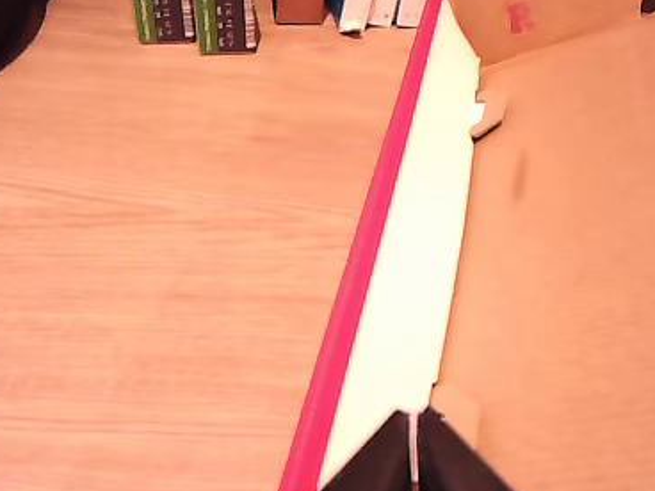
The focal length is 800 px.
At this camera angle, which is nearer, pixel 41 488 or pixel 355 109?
pixel 41 488

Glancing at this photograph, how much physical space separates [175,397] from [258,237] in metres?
0.089

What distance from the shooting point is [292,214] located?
1.160 ft

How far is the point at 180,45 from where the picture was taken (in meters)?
0.474

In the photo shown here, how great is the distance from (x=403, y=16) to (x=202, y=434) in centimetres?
32.9

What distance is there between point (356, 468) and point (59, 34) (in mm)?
430

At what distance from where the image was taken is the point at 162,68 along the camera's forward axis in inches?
17.81

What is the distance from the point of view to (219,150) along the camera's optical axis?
0.392 meters

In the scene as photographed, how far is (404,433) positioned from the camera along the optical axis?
11.9 centimetres

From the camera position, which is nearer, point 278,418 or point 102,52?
point 278,418

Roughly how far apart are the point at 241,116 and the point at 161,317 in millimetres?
147

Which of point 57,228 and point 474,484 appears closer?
point 474,484

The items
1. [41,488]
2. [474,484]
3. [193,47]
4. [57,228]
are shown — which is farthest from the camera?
[193,47]

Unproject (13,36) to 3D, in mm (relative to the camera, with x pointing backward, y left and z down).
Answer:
(-453, 167, -112)

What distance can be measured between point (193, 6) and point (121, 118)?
9.2 centimetres

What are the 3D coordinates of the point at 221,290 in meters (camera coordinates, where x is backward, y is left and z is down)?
(-0.315, 0.041, 0.018)

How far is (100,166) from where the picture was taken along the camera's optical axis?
1.241 ft

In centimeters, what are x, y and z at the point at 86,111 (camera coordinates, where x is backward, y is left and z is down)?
(-41.4, 11.9, -6.7)

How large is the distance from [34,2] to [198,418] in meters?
0.317

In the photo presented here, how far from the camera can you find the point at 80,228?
1.125 ft

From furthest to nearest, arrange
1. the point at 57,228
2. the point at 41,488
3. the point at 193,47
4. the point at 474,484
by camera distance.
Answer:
the point at 193,47, the point at 57,228, the point at 41,488, the point at 474,484

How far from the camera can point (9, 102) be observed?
1.373ft

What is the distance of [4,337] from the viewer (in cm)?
29.6
